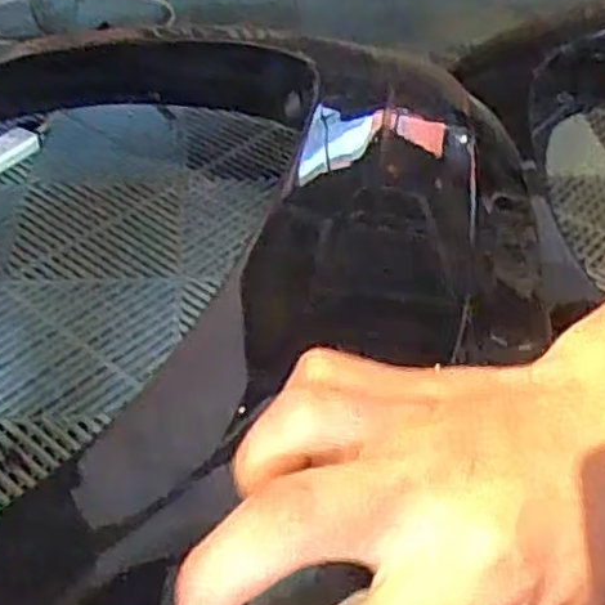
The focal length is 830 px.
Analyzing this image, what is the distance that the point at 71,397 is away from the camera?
2.601ft

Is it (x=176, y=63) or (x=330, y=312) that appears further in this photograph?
(x=330, y=312)

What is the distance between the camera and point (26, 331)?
857 millimetres

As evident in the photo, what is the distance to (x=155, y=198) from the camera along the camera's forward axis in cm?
104.0

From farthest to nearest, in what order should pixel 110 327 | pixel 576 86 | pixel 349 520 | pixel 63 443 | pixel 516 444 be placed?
1. pixel 576 86
2. pixel 110 327
3. pixel 63 443
4. pixel 516 444
5. pixel 349 520

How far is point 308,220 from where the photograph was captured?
1.19 metres

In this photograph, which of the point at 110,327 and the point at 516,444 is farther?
the point at 110,327

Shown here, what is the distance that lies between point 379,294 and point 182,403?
0.47m

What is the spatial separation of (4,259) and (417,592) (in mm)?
818

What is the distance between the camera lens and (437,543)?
21.8 cm

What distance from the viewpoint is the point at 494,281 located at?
3.246ft

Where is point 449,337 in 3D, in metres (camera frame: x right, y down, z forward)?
(0.232, 0.056, 1.314)

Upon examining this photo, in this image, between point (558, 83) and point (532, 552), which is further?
point (558, 83)

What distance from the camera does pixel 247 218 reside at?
1029 millimetres

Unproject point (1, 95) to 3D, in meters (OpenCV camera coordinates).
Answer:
(-0.406, -0.279, 1.117)

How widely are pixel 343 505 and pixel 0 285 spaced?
0.78m

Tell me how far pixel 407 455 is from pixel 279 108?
95.4cm

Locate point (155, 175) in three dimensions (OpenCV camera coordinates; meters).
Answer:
(-0.189, -0.163, 1.064)

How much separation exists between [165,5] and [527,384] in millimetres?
1325

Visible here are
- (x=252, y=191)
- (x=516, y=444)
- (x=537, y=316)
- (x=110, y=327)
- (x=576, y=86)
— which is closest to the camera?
(x=516, y=444)

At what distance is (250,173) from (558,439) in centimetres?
88.8

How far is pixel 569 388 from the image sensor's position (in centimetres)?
26.2

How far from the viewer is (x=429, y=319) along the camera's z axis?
129.3cm
